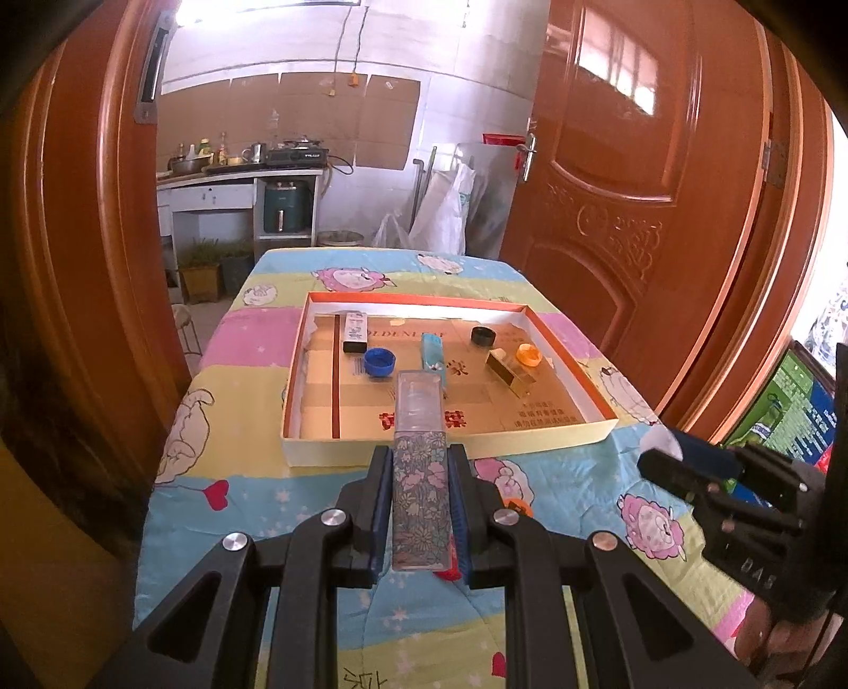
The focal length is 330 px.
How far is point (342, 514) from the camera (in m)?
0.080
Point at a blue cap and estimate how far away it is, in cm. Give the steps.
Location: (379, 363)
Edge pixels: (361, 363), (395, 363)
Span in the image = 395 − 361 = 34 px
True span ≈ 3.5 cm
Distance = focal length × true span / span in the image = 330 × 3.5 / 34 = 34.0 cm
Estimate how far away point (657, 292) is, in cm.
55.5
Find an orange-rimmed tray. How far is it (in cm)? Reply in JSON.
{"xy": [477, 442], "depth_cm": 24.1}
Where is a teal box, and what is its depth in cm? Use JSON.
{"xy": [432, 352], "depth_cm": 33.8}
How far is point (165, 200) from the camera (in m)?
1.141
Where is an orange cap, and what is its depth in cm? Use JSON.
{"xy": [528, 353], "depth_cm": 38.1}
